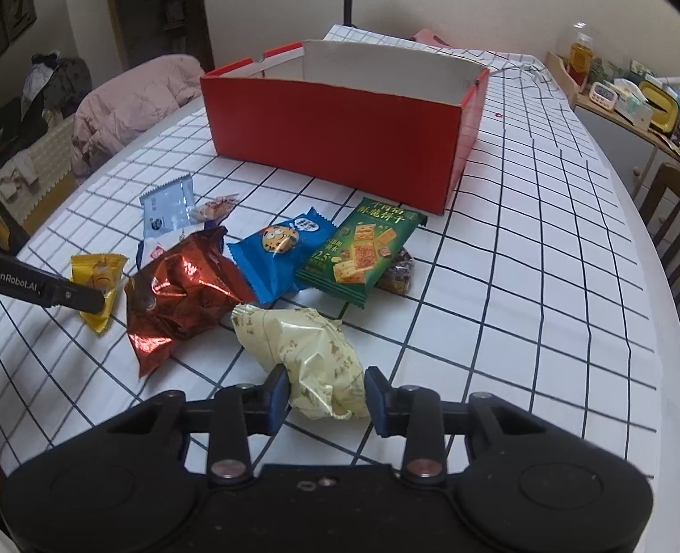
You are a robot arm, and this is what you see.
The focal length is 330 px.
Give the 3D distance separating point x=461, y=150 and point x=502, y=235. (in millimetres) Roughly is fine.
86 millimetres
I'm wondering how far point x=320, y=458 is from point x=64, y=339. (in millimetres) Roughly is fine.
231 millimetres
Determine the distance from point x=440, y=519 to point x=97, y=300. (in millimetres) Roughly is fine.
237 millimetres
